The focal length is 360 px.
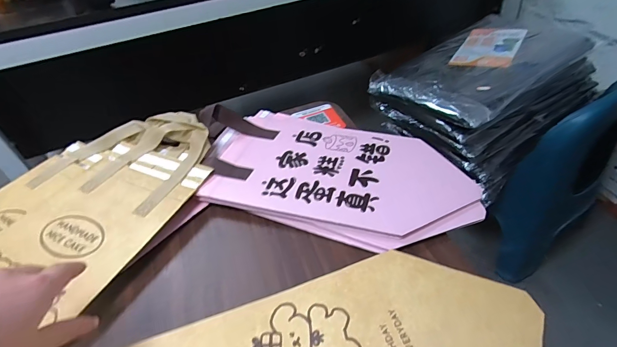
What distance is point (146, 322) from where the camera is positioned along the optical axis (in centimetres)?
40.3

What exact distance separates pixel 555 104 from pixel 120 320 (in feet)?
3.179

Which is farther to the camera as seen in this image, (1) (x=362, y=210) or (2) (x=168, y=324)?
(1) (x=362, y=210)

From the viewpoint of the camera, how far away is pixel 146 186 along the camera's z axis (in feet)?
1.754

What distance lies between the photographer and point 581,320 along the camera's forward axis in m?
0.921

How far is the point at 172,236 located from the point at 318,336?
0.264m

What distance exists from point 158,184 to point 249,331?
290mm

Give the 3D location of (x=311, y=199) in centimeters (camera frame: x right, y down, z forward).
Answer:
(0.4, 3.5, 48.1)

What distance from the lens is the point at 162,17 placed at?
1125 millimetres

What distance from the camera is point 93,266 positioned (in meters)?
0.437

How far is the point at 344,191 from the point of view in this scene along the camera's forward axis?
487mm

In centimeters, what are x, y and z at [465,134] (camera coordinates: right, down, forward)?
(34.8, -8.7, 76.8)

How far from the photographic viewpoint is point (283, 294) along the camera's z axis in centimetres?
35.7

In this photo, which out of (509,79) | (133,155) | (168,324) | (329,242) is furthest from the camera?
(509,79)

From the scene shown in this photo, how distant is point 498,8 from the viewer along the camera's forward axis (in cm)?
140.3

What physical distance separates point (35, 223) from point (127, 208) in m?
0.126

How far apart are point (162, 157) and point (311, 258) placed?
0.302m

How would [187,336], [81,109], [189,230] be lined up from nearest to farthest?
[187,336] < [189,230] < [81,109]

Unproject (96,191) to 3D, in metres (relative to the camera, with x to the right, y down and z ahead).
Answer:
(-0.304, 0.026, 0.536)

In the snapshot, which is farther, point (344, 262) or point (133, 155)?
point (133, 155)

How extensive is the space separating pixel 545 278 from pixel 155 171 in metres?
1.073

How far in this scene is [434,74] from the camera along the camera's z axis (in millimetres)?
839
